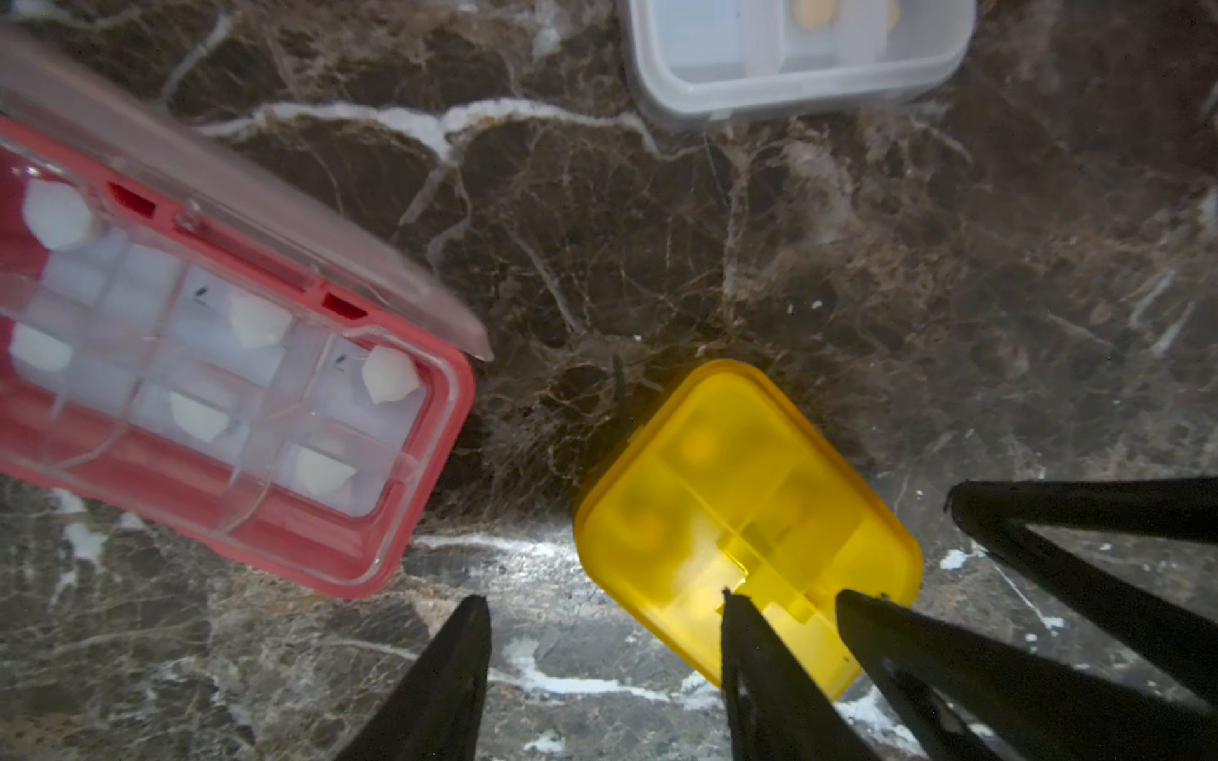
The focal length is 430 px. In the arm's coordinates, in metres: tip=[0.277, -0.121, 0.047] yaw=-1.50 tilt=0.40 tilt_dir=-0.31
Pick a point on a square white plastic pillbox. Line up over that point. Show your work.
Square white plastic pillbox: pixel (720, 59)
Spot straight below the gripper: (591, 573)
Error right in the picture ≈ 0.038 m
Error up in the picture ≈ 0.131 m
Picture right, in the arm's axes = (cos(yaw), sin(yaw)) = (cos(-1.50), sin(-1.50)) = (0.071, -0.997)
Picture up, in the arm's axes = (-sin(yaw), cos(yaw)) = (0.997, 0.071)
Move = error right · picture right + error up · picture up = 0.038 · (0.071, -0.997) + 0.131 · (0.997, 0.071) = (0.133, -0.029) m
Target = tip + move = (0.277, -0.121) + (0.133, -0.029) = (0.410, -0.150) m
Distance to move = √(0.133² + (-0.029)²) = 0.136 m
Lined up before the move (within 0.02 m)? 0.136 ≥ 0.02, so no
